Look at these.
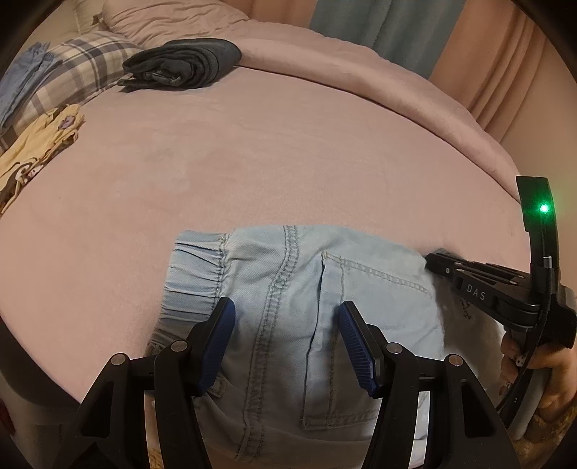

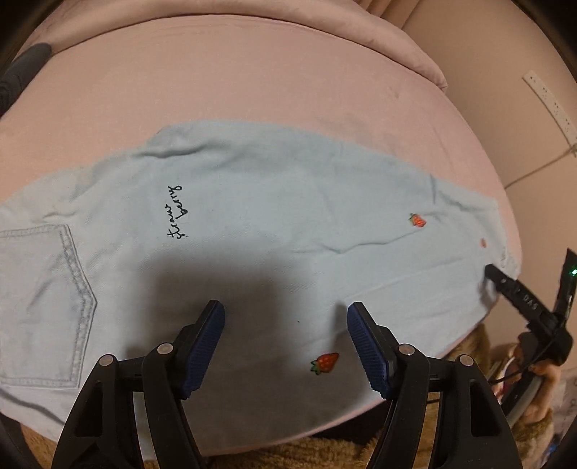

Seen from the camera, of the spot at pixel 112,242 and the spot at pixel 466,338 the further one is the spot at pixel 466,338.
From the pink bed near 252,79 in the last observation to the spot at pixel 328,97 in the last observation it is 8.6 cm.
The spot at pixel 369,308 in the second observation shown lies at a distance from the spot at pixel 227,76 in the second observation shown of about 24.6 cm.
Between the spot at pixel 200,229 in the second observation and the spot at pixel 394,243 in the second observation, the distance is 14.0 cm.
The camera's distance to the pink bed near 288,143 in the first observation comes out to 23.8 cm.
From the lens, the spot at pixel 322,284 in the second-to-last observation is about 12.7 cm away.
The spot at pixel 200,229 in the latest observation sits 11.8 cm from the camera.
